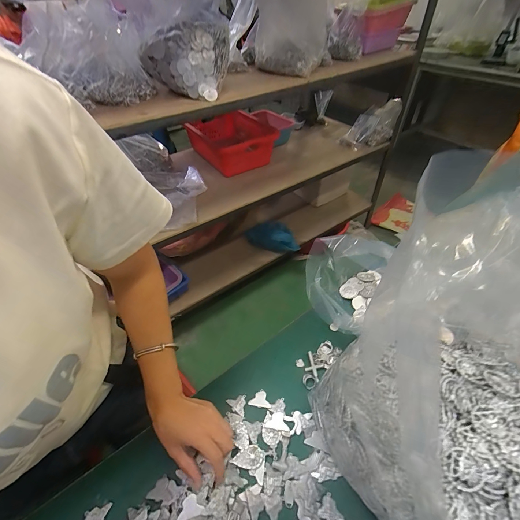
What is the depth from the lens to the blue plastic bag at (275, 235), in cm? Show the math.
Opposite edges: (244, 236), (293, 236)
True size parallel to the image plane: about 25.4 cm
Size in pixels = 293 - 244 = 49 px
Focal length: about 270 px
Distance = focal length * true size / size in pixels = 270 * 25.4 / 49 = 140.0 cm
